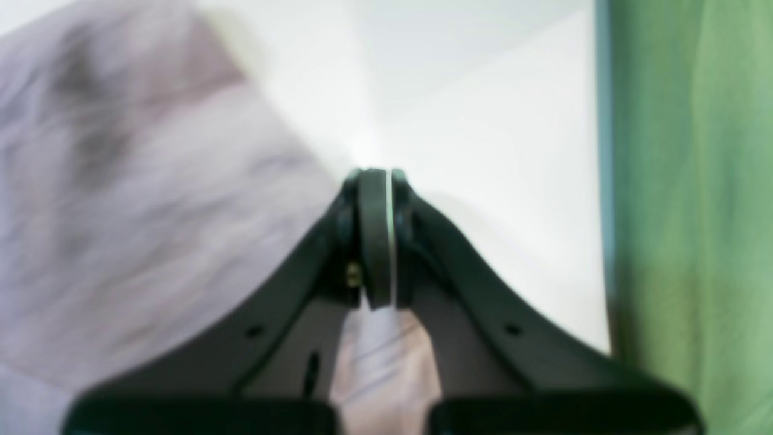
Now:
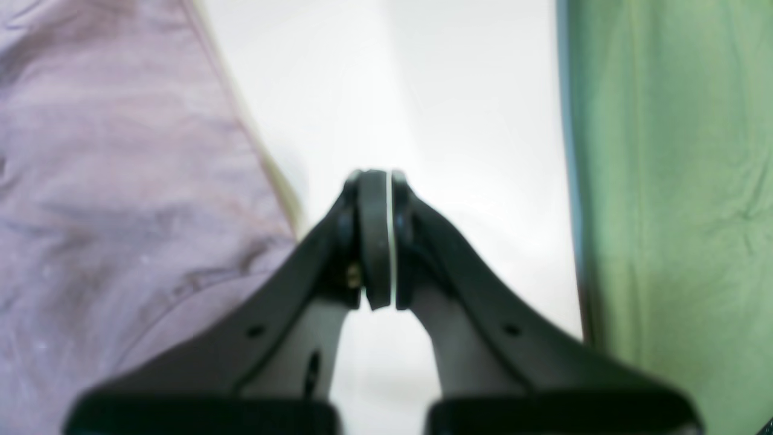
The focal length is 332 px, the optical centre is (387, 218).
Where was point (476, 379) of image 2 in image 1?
on the gripper
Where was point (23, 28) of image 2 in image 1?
out of view
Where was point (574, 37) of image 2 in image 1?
[614, 188]
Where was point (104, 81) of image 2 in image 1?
[40, 275]
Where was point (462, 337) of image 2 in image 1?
on the gripper
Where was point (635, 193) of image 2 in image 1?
[697, 377]
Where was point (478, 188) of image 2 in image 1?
hidden
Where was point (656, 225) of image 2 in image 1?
[725, 417]
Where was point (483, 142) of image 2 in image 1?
hidden
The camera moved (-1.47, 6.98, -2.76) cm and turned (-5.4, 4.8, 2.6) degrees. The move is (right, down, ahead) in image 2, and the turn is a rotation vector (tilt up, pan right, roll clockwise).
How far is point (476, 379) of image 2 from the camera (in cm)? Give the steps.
Match in image 1: it moves with the camera, so can't triangulate
Depth by eye ≈ 6.4 cm
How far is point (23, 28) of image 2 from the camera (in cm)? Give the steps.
Match in image 1: out of view, so can't triangulate
Depth by eye ≈ 12.5 cm
